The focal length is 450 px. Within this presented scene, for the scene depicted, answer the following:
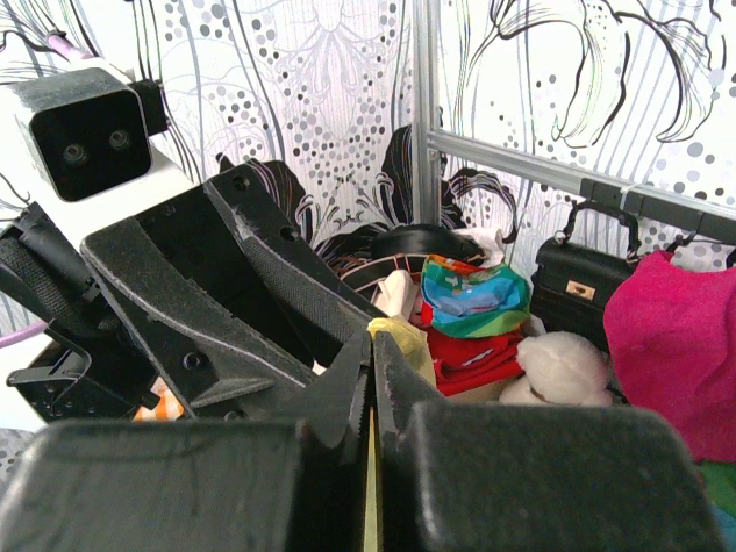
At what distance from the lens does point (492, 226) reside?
0.873 meters

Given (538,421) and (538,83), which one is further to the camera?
(538,83)

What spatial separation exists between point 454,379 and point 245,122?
536 mm

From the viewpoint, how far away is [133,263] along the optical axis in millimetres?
160

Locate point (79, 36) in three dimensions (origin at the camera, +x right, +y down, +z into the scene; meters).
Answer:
(-0.369, -0.307, 0.578)

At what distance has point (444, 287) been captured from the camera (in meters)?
0.815

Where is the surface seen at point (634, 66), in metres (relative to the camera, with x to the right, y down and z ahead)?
(0.327, -0.257, 0.550)

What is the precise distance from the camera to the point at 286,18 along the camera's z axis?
0.702m

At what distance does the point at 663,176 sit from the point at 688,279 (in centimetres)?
16.4

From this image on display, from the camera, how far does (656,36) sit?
20.40 inches

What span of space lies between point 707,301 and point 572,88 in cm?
34.4

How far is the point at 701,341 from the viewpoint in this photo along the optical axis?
44.9 centimetres

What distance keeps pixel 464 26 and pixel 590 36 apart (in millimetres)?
238

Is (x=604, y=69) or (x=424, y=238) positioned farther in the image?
(x=424, y=238)

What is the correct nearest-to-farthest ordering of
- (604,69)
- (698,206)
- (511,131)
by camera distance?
1. (698,206)
2. (604,69)
3. (511,131)

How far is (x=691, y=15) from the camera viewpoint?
484 mm

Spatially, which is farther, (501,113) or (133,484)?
(501,113)

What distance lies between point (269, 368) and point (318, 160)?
0.739m

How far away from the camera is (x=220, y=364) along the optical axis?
0.157m

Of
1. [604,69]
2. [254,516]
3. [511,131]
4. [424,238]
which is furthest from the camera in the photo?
[424,238]

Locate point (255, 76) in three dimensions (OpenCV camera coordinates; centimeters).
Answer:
(-17.8, -31.6, 71.5)

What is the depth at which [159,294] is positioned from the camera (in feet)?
0.511
